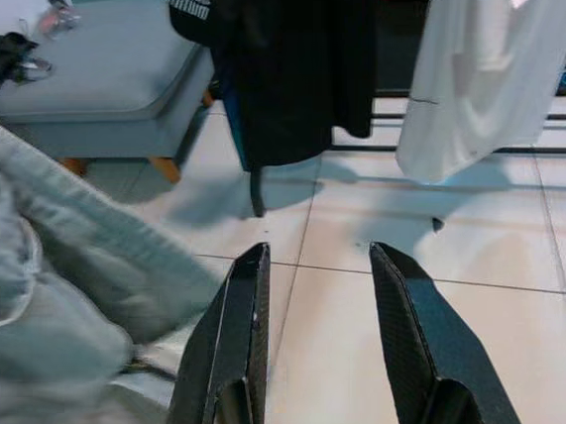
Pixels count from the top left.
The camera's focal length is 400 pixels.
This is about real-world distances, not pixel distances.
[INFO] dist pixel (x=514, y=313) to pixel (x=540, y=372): 112 mm.
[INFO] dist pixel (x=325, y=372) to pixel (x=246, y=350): 763 mm.
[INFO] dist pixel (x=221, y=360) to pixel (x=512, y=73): 685 mm.
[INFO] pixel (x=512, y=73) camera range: 601 mm.
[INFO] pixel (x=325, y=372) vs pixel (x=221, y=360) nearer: Pixel (x=221, y=360).
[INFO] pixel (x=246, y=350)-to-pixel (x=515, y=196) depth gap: 871 mm.
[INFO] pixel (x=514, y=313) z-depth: 789 mm.
